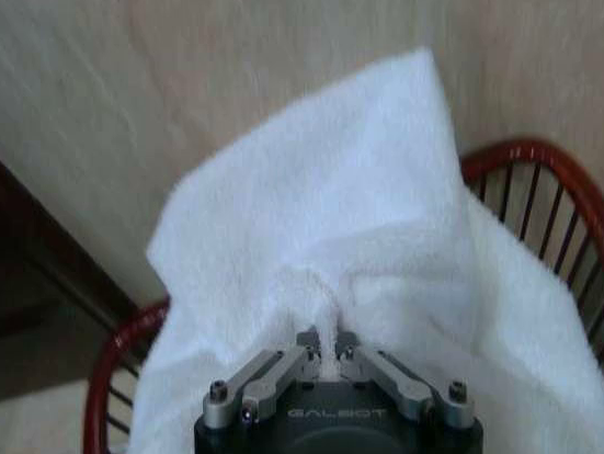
- Can the camera see the hamper right now? Write 1 for yes and 0 for no.
- 1
